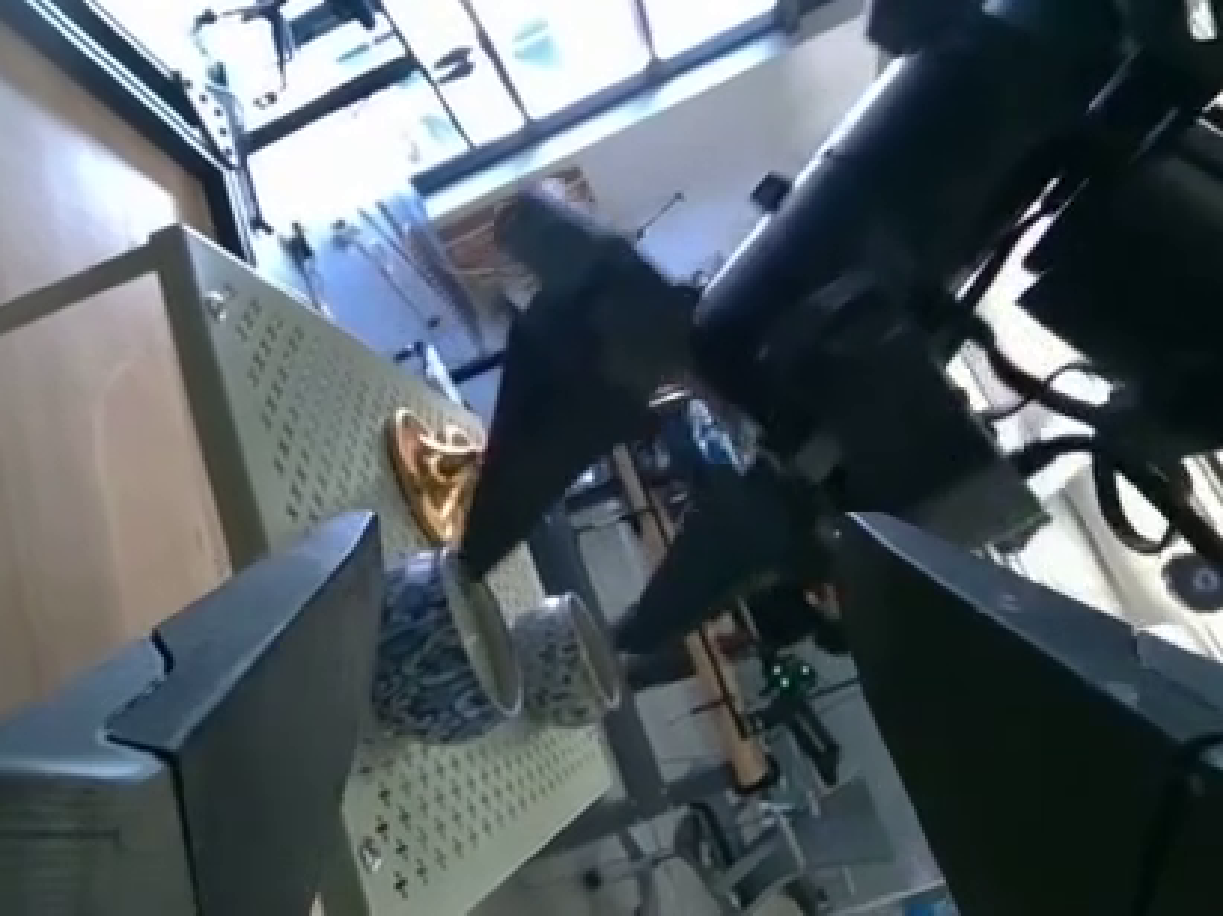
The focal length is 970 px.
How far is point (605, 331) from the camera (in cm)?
22.9
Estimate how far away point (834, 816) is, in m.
2.932
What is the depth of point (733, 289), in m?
0.267
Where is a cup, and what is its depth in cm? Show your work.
Pixel: (447, 688)
Endpoints: (447, 551), (447, 742)
Size in pixels = 742 − 551 = 191 px
Actual size ≈ 6.1 cm
Distance = focal length × actual size ÷ size in pixels = 970 × 6.1 ÷ 191 = 31.0 cm
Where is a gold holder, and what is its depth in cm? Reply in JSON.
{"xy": [435, 456], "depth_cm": 43.9}
